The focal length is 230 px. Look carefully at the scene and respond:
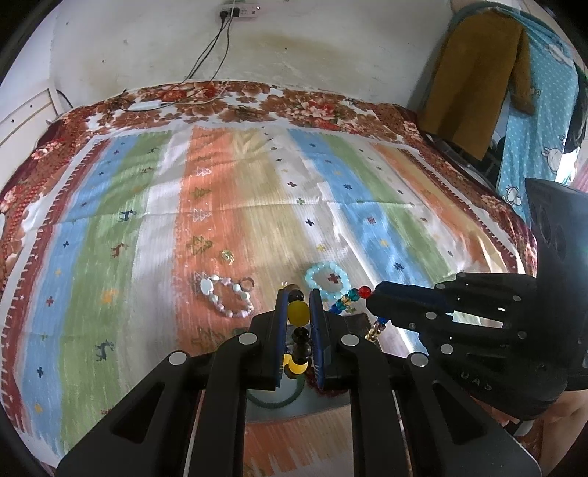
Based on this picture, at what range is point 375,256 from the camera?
0.39 meters

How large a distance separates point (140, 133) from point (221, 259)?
0.57 metres

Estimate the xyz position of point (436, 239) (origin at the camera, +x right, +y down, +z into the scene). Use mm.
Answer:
(339, -7, 479)

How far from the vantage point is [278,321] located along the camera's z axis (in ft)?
0.30

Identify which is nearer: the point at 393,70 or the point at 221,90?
the point at 221,90

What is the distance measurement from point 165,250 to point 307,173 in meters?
0.36

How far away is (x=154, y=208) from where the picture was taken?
348 mm

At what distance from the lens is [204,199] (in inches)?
15.45

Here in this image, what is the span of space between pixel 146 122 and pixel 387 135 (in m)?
1.04

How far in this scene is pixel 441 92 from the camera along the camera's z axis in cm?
83.4

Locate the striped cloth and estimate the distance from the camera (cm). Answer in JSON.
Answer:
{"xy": [367, 227], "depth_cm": 44.0}

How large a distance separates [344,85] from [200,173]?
3.211 feet

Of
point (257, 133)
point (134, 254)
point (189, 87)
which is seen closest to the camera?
point (134, 254)

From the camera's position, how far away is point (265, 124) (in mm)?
691

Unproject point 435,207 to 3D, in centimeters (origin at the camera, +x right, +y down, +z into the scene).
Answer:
(41.9, -10.8, 59.4)

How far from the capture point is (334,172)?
55.6 cm

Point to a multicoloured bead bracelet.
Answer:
(352, 297)

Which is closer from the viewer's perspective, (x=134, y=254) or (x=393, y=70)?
(x=134, y=254)

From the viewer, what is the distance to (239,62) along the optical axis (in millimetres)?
754
